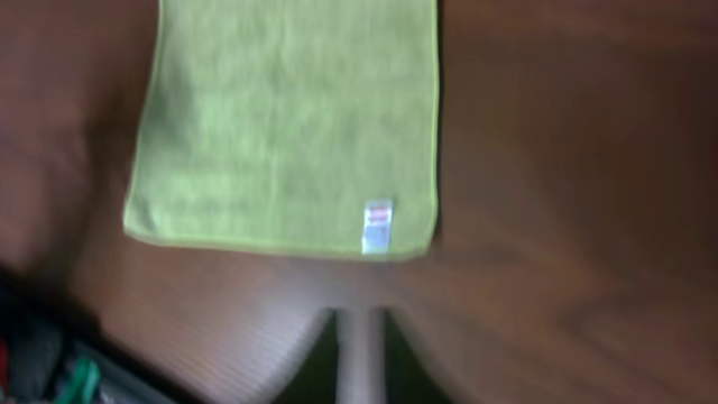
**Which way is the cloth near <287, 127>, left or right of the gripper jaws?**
left

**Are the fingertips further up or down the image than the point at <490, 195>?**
down

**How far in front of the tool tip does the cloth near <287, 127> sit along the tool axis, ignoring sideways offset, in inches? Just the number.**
10.4

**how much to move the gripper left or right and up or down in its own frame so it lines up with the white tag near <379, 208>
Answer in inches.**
0.7 right, 2.3 down

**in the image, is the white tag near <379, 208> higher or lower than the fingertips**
higher

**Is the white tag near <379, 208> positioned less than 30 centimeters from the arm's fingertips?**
yes

